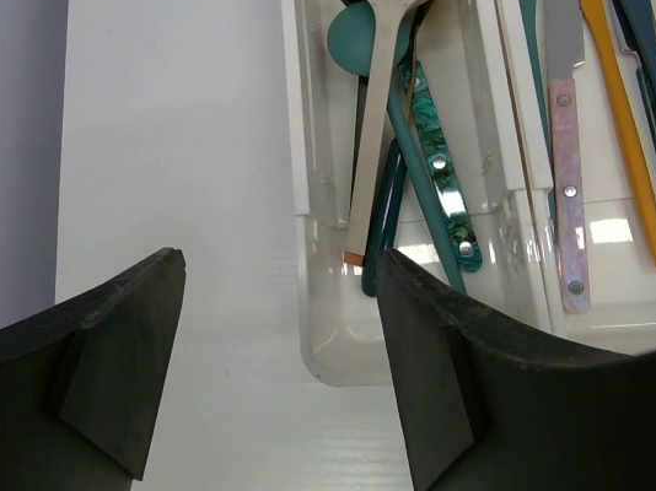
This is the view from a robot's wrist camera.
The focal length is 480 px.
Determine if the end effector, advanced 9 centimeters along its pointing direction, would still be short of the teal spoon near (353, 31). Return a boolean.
True
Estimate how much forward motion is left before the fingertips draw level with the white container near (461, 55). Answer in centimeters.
14.6 centimeters
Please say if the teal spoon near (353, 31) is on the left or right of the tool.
Right
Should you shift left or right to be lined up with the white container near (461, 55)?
Right
